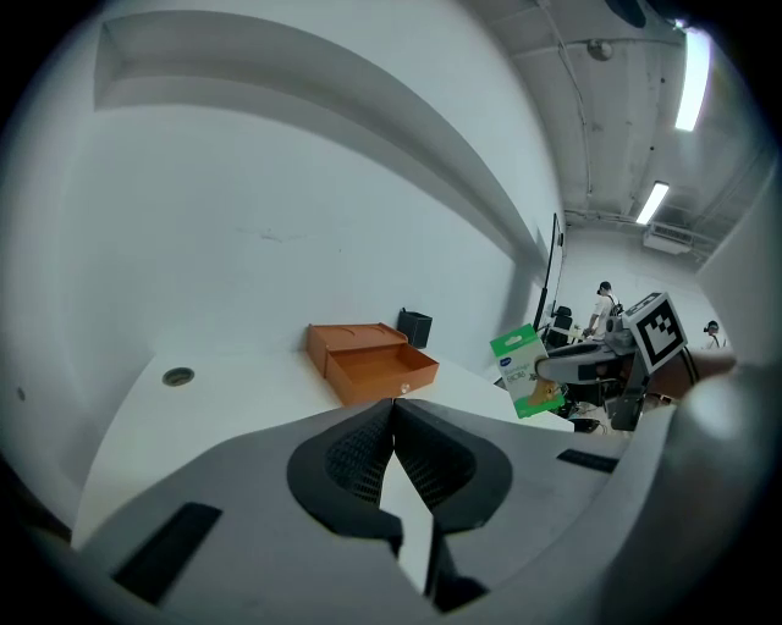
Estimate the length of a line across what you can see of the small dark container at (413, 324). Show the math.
Actual span: about 15.0 cm
Edge pixels: (397, 325), (428, 332)
Apparent span = sqrt((428 - 397)^2 + (332 - 325)^2) = 32 px
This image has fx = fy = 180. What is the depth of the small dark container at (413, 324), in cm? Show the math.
Depth = focal length * actual span / apparent span = 180 * 15.0 / 32 = 84.4 cm
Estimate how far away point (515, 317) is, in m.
2.21
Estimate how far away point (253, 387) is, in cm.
37.3
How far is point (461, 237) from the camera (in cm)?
105.7
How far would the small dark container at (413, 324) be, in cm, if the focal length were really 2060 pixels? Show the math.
Depth = focal length * actual span / apparent span = 2060 * 15.0 / 32 = 965.6 cm
